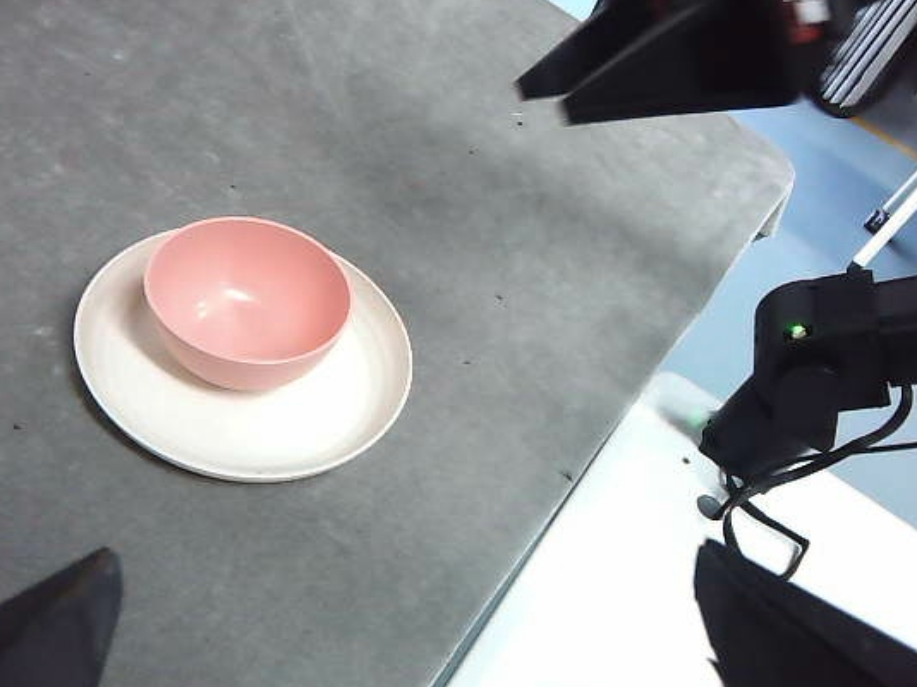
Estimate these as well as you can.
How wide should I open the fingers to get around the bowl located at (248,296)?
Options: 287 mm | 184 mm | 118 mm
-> 118 mm
